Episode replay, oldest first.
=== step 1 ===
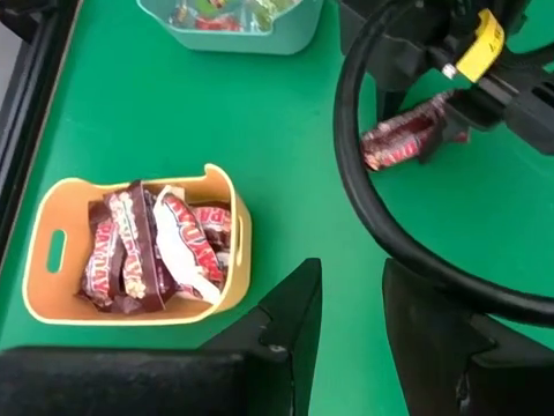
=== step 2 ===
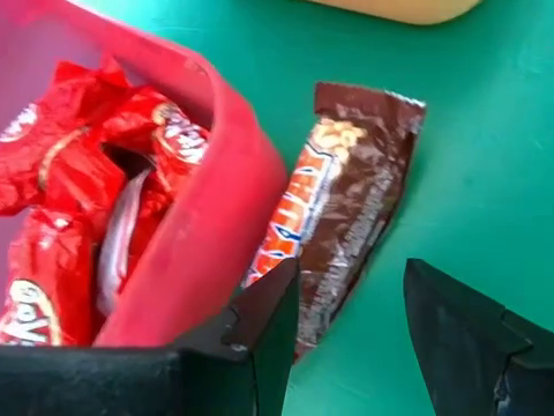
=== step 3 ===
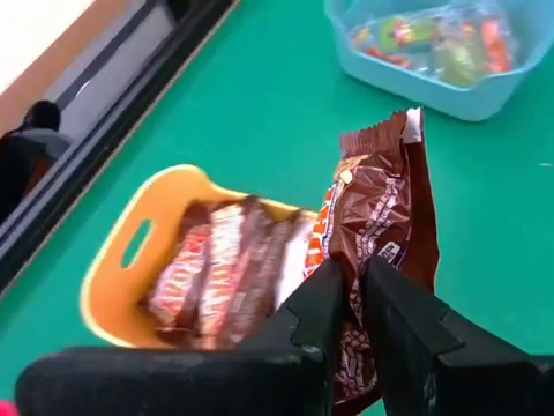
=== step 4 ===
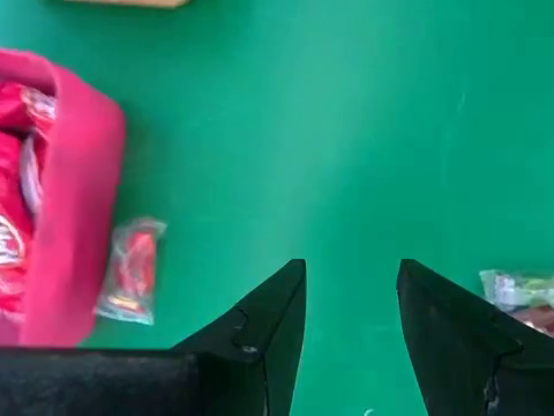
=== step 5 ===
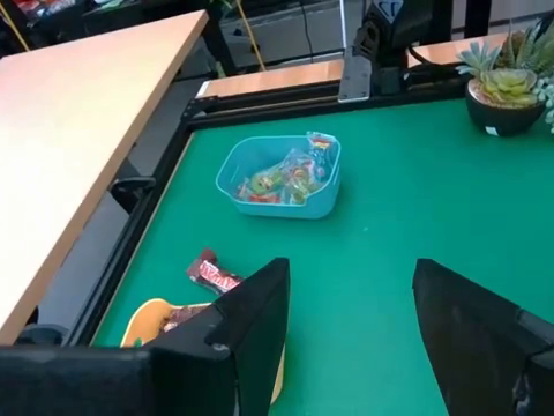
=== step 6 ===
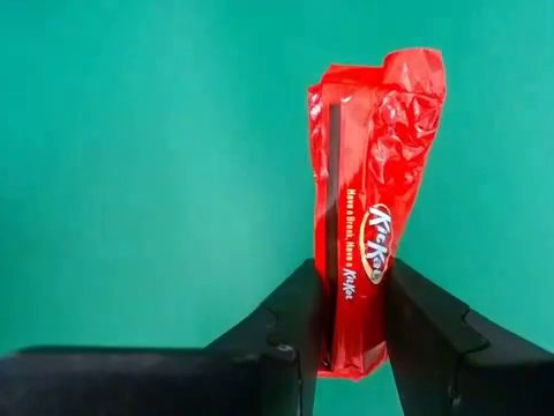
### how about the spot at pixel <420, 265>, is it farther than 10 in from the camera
no

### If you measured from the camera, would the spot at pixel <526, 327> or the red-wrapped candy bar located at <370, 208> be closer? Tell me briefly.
Looks like the red-wrapped candy bar located at <370, 208>.

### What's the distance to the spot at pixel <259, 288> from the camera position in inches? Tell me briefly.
6.2 in or so.

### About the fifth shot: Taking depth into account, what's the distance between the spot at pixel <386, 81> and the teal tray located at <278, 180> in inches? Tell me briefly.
~9.2 in

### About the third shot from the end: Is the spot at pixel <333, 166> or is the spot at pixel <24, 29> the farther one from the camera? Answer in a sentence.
The spot at pixel <24, 29>, it's more distant.

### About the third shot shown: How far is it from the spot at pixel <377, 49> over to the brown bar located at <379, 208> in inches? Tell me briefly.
~9.6 in

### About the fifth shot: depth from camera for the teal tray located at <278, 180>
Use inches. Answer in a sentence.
It's 19.8 in away.

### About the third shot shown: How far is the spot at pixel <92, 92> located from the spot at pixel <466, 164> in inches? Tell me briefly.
Approximately 13.3 in.

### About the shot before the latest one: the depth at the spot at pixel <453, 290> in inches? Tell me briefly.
About 3.1 in from the camera.

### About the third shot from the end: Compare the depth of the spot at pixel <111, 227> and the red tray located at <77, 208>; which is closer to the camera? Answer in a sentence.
That would be the red tray located at <77, 208>.

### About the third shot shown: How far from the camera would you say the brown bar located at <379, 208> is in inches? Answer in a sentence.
It's about 4.1 in away.

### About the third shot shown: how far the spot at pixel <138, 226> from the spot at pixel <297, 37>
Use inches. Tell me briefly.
Looks like 9.3 in.

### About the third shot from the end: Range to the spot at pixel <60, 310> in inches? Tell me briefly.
Depth: 8.9 in.

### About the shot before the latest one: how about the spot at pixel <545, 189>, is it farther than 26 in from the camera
no

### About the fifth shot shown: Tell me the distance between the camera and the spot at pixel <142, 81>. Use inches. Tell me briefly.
Approximately 34.7 in.

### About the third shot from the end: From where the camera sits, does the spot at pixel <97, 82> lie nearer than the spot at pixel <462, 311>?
no

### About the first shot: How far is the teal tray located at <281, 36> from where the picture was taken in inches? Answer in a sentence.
That's 12.1 in.

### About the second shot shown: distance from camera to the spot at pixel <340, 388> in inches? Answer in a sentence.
It's 5.3 in away.

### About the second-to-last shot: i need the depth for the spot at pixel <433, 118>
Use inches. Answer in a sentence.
I'd say 21.0 in.

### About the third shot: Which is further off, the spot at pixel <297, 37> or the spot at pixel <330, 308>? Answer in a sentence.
That would be the spot at pixel <297, 37>.

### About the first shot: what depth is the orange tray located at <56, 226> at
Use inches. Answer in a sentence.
That's 11.6 in.

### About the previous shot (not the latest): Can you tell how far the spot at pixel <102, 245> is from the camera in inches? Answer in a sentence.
The camera is 23.0 in from the spot at pixel <102, 245>.

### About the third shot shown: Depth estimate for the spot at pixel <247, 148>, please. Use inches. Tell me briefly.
11.9 in from the camera.

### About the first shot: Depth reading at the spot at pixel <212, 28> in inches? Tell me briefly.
Looks like 13.9 in.

